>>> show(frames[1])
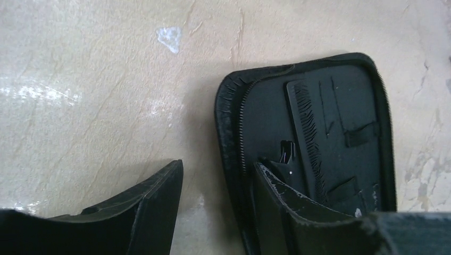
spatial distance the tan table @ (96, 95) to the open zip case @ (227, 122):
0.081m
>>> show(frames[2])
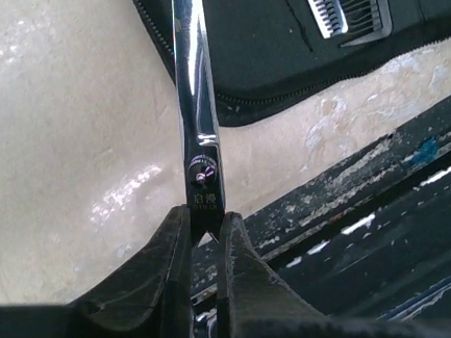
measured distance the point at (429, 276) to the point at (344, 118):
0.102m
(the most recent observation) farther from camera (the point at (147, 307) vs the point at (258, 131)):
the point at (258, 131)
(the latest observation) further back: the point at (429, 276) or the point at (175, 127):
the point at (429, 276)
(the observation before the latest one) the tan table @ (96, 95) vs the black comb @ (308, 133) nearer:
the tan table
